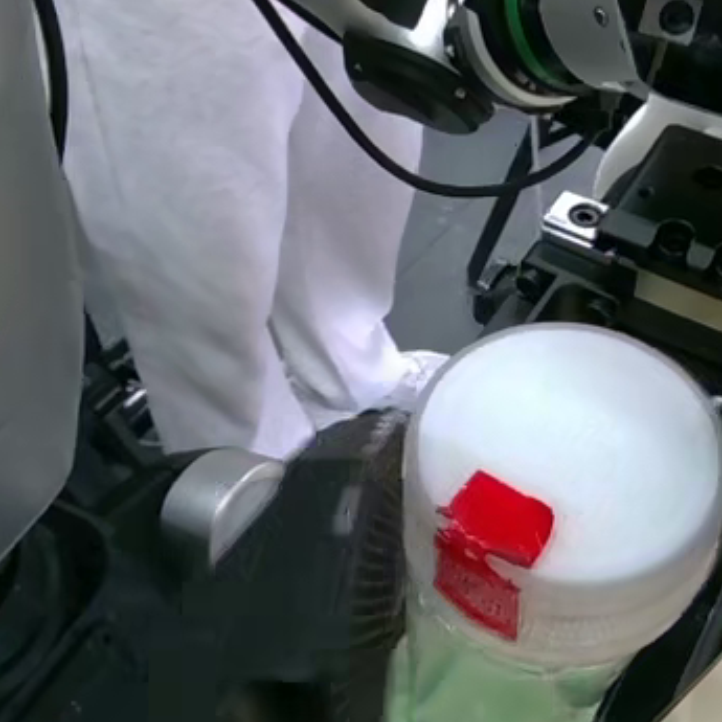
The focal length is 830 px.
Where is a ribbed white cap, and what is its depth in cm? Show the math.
Pixel: (574, 417)
Edge pixels: (568, 325), (568, 664)
Span in the image = 664 − 325 = 339 px
Actual span ≈ 4.1 cm
Depth = focal length × actual span / span in the image = 830 × 4.1 / 339 = 10.0 cm
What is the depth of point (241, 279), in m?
0.665
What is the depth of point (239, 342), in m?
0.714
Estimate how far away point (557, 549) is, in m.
0.082
